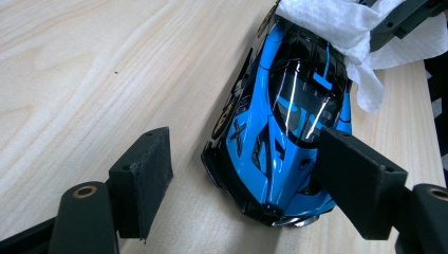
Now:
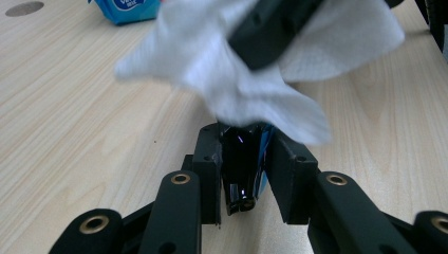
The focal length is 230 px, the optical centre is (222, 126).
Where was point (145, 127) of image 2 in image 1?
[105, 50]
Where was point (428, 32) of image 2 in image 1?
hidden
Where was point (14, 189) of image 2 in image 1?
out of view
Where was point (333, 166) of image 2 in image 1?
hidden
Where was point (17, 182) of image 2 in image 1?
out of view
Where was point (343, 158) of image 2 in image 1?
hidden
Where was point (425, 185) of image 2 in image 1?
hidden
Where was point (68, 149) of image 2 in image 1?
out of view
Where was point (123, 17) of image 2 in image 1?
out of view
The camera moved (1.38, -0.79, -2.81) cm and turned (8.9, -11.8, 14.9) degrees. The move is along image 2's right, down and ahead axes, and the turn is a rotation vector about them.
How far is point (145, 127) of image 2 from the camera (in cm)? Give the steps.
In image 1: (105, 50)
Lens distortion: small
Without the rotation = (105, 50) rotated by (-8.9, 11.8, -14.9) degrees = (152, 115)
Shift in y = 115 - 127 = -12 px
Pixels from centre = 115 - 126 = -11 px
Depth = (focal length · move down - pixels from centre · move ahead) / shift = (230 · (-0.79) - (-11) · (-2.81)) / (-12) = (-181.7 - 30.91) / (-12) = -212.61 / (-12) = 17.7 cm
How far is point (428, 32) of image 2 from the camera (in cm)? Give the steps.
In image 1: hidden, so can't triangulate
Estimated depth ≈ 23.7 cm
